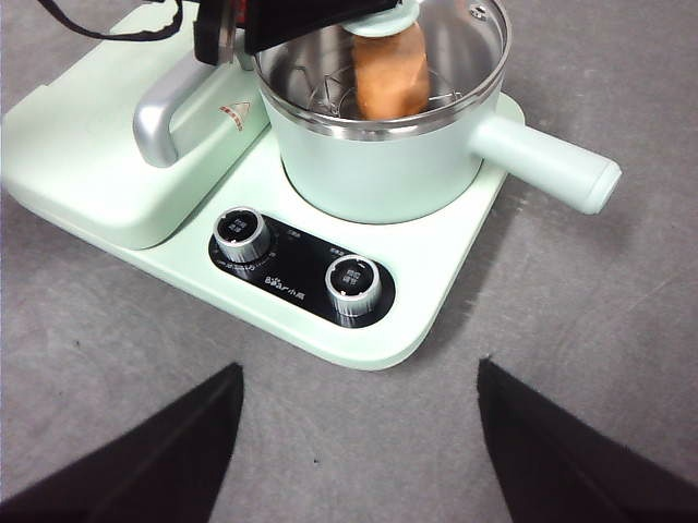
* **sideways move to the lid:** right: 72 mm
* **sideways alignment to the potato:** right: 19 mm
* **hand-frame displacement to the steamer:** right: 13 mm, up: 21 mm, forward: 185 mm
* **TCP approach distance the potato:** 216 mm
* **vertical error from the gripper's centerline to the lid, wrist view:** up: 88 mm
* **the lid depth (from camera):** 338 mm
